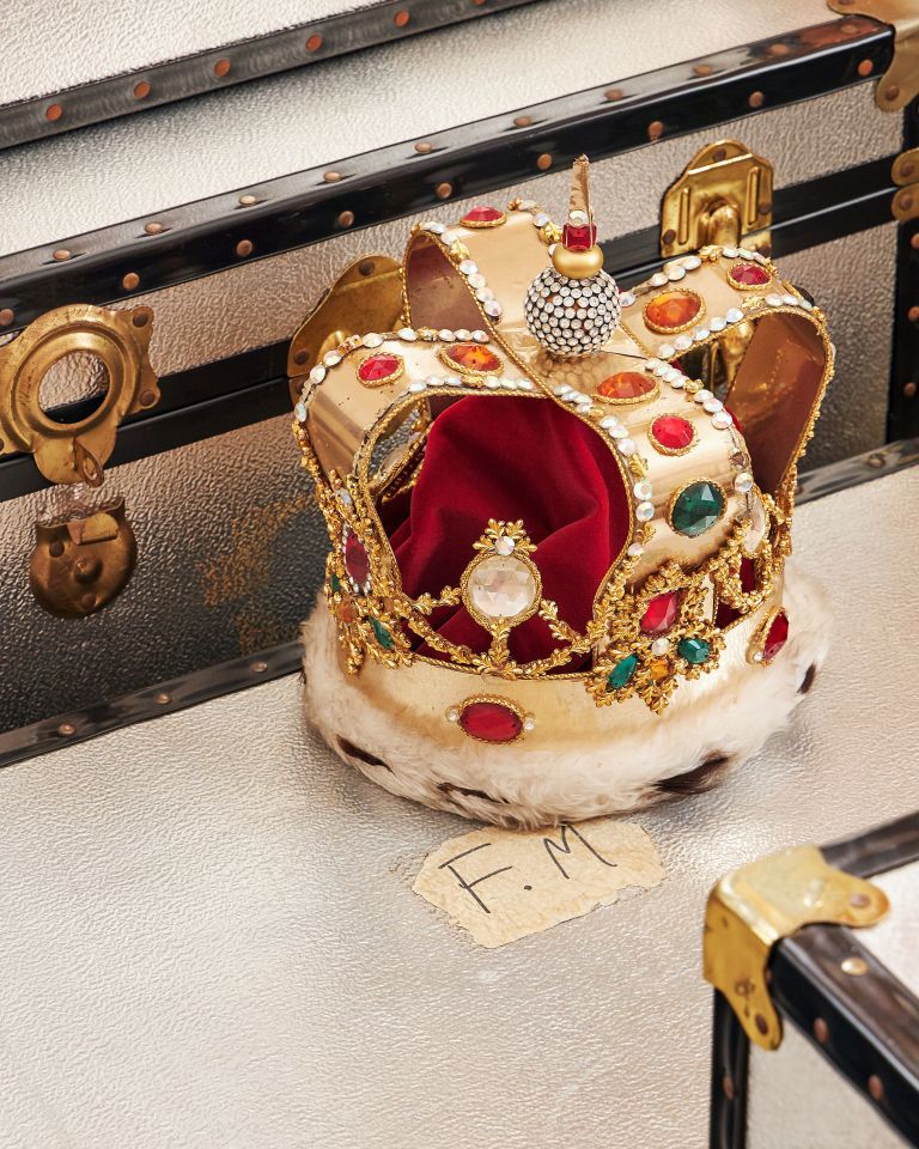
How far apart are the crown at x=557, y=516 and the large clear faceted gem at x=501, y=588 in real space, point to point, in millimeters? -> 97 millimeters
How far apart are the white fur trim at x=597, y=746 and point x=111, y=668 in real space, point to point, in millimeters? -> 303 millimeters
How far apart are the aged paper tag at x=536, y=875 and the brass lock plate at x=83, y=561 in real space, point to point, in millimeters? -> 285 millimeters
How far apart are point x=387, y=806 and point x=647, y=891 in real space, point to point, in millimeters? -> 134 millimeters
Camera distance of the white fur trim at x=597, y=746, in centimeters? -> 115 centimeters
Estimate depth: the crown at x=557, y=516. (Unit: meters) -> 1.21 meters
